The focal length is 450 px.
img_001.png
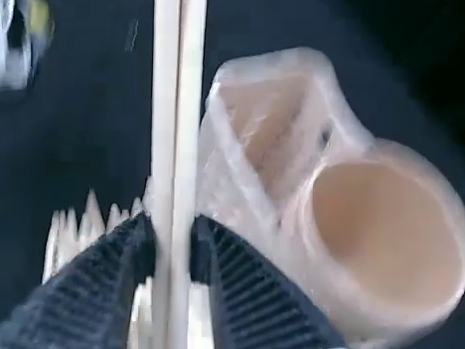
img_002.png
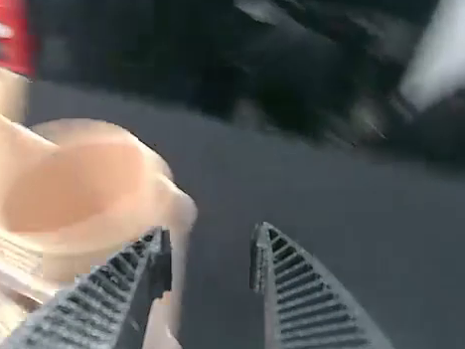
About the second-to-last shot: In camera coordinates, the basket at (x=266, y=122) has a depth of 32cm.
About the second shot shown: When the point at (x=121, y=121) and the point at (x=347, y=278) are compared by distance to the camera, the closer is the point at (x=347, y=278).
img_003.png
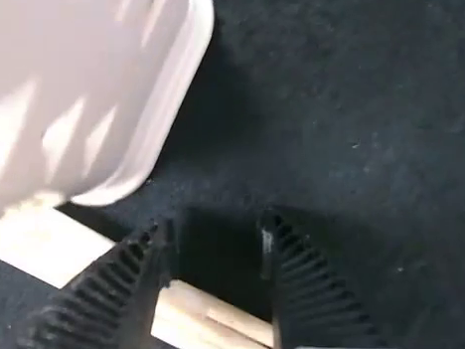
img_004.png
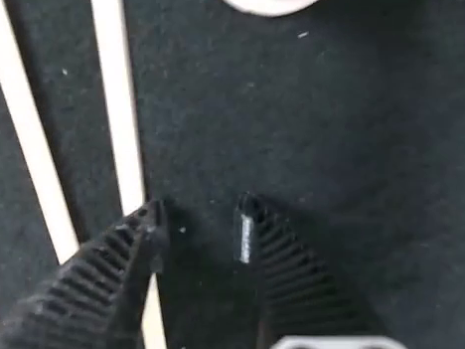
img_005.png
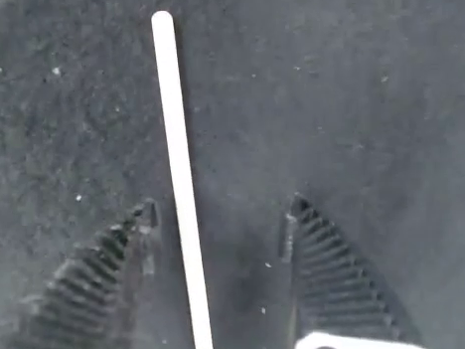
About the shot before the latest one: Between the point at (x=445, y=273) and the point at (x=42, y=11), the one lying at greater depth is the point at (x=445, y=273).
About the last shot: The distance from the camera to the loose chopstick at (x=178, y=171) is 14cm.
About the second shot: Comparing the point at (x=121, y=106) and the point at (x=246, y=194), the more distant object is the point at (x=121, y=106).
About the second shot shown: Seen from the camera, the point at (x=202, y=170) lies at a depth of 41cm.
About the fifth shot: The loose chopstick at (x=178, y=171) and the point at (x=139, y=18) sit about 5cm from each other.
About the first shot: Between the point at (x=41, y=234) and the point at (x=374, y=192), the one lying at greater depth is the point at (x=41, y=234).
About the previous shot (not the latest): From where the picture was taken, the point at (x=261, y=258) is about 10cm away.
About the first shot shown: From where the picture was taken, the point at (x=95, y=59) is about 39cm away.
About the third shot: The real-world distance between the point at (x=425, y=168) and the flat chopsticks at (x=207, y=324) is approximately 7cm.
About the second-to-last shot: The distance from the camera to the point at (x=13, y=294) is 12cm.
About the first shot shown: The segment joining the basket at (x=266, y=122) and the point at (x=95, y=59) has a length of 18cm.
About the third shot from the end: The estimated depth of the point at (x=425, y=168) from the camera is 13cm.
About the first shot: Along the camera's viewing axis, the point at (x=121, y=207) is 35cm out.
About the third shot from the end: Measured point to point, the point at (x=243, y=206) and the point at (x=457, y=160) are 6cm apart.
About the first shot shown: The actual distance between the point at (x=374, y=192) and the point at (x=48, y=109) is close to 26cm.
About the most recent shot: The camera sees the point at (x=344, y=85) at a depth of 15cm.
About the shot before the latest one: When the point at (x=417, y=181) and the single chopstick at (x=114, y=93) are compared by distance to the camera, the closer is the single chopstick at (x=114, y=93).
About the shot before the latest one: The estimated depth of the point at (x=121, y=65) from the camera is 11cm.
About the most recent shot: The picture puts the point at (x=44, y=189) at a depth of 13cm.
